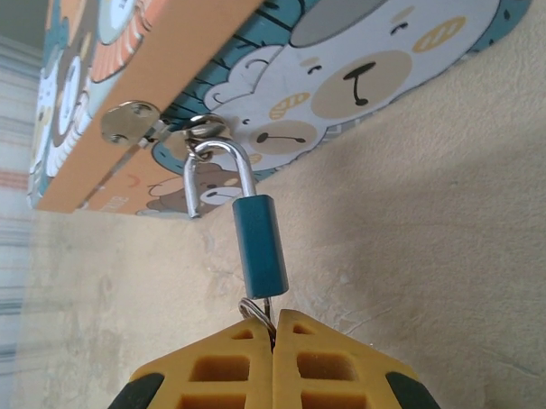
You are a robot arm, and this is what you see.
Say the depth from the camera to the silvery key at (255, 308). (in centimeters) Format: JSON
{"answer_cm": 9.0}

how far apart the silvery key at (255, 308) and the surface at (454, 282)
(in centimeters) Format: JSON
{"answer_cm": 5.0}

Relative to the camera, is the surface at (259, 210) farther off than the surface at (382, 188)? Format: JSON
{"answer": false}

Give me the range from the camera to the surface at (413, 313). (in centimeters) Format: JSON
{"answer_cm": 9.5}

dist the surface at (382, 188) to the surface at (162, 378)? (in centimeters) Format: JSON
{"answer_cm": 7.7}

